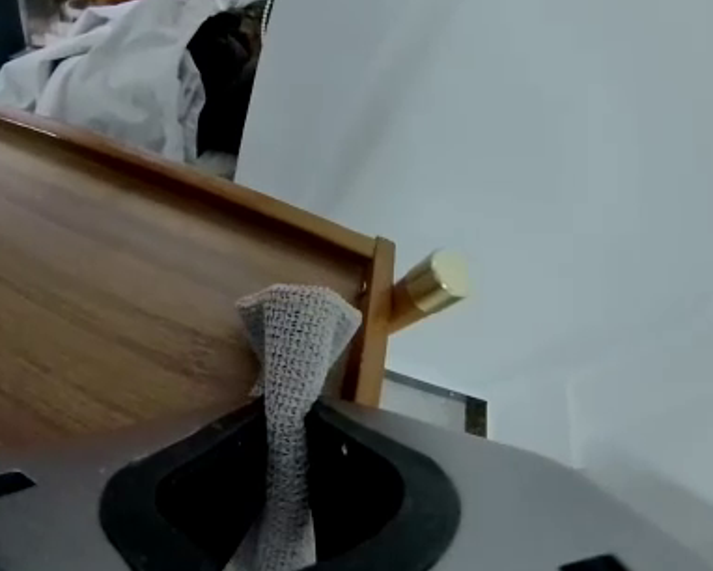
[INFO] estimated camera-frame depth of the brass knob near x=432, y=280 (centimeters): 12.5
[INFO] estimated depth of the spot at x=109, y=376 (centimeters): 8.5
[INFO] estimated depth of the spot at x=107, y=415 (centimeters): 8.0
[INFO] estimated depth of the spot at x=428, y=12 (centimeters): 16.7
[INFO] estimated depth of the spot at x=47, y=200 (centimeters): 8.9
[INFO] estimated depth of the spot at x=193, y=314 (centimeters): 11.1
